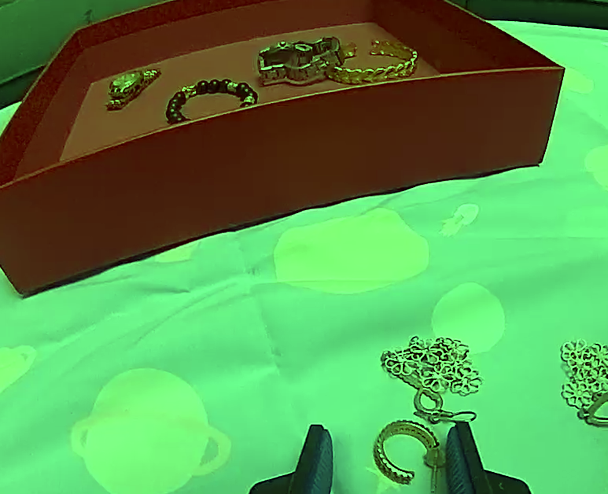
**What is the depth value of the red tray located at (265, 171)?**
17.4cm

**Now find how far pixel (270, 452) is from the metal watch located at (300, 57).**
23.6cm

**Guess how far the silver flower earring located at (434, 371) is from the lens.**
13.2cm

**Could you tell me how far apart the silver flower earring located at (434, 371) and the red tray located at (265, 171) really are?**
9.1cm

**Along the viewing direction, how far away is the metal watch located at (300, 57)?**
28.4cm

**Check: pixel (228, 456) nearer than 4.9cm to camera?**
no

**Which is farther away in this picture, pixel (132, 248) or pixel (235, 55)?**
pixel (235, 55)

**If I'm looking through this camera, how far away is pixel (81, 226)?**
16.7cm

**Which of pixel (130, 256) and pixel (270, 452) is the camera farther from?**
pixel (130, 256)

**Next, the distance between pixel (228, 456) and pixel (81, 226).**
10.0cm

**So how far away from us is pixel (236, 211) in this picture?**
18.3cm

